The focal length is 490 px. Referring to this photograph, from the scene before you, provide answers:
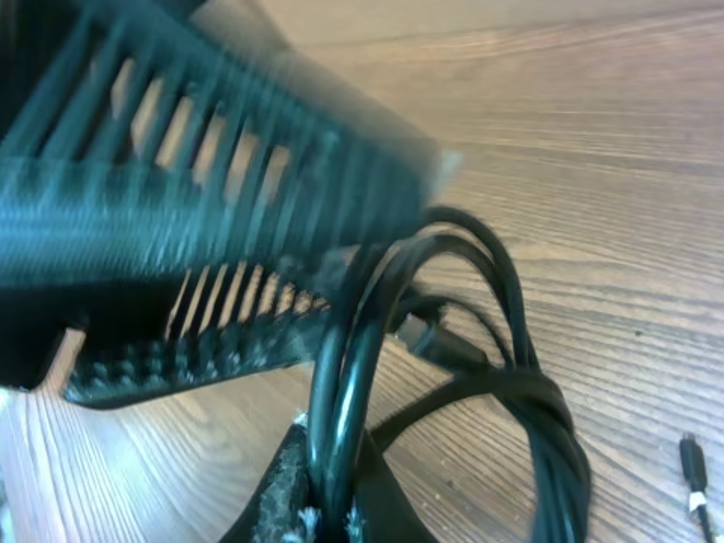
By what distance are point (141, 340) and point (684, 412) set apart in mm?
301

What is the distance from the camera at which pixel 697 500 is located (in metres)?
0.264

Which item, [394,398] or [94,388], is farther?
[394,398]

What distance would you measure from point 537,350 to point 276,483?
0.315 metres

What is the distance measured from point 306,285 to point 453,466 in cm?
26.6

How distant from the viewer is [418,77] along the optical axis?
0.610 meters

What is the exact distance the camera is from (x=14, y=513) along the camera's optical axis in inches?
23.15

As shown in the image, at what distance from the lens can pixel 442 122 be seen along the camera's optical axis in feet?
1.767

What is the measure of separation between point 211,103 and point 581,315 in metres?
0.334

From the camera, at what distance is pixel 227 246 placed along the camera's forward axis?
0.197 ft

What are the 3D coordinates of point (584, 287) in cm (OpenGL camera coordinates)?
(15.9, -1.1, -35.7)

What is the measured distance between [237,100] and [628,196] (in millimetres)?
379

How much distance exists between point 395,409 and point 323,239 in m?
0.343

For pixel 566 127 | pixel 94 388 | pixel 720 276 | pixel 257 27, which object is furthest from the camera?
pixel 257 27

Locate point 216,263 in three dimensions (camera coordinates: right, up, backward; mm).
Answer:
(-18, 1, -61)

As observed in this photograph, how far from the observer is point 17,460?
0.649m

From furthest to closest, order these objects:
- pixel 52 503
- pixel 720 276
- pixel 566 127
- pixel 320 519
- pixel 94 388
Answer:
pixel 52 503, pixel 566 127, pixel 720 276, pixel 94 388, pixel 320 519

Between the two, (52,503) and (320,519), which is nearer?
(320,519)

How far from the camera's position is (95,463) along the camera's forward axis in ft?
1.813

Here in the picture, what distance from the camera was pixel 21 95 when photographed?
6.4 cm

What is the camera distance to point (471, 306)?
1.304 feet

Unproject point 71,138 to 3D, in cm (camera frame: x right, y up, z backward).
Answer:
(-3.9, 1.8, -6.4)

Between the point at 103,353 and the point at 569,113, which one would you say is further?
the point at 569,113
